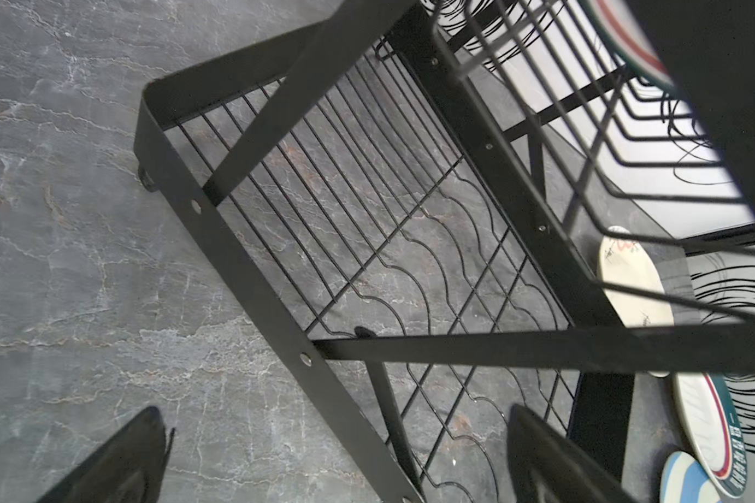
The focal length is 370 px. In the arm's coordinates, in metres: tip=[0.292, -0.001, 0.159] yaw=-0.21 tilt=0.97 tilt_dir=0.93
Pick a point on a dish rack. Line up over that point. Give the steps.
Dish rack: pixel (361, 165)
Where the gripper would land: (196, 397)
Gap right in the picture ≈ 0.116 m
Gap up in the picture ≈ 0.171 m
Picture right, in the arm's axes = (cos(yaw), sin(yaw)) = (cos(-0.21), sin(-0.21)) = (0.978, -0.208)
Picture up, in the arm's axes = (-sin(yaw), cos(yaw)) = (0.208, 0.978)
Move = gap right × picture right + gap up × picture up = 0.116 × (0.978, -0.208) + 0.171 × (0.208, 0.978) = (0.149, 0.143) m
Target = tip + move = (0.292, -0.001) + (0.149, 0.143) = (0.441, 0.142) m
Distance to move = √(0.149² + 0.143²) = 0.207 m
Lined up to begin with (within 0.02 m)? 0.207 ≥ 0.02, so no
